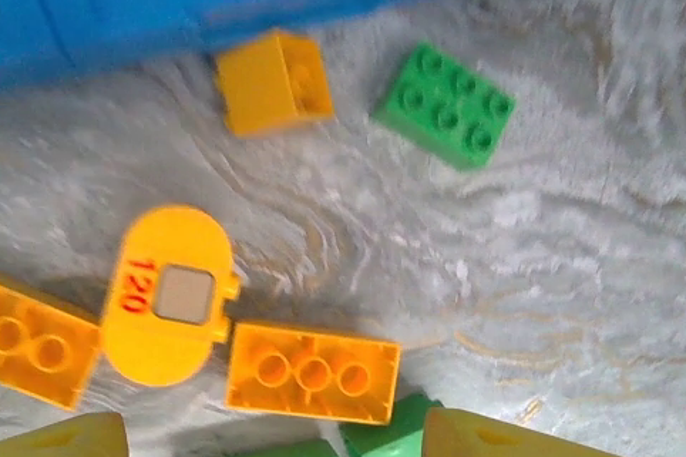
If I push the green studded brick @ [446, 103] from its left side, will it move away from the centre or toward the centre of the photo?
away from the centre
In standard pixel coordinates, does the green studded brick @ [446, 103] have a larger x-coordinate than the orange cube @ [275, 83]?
yes
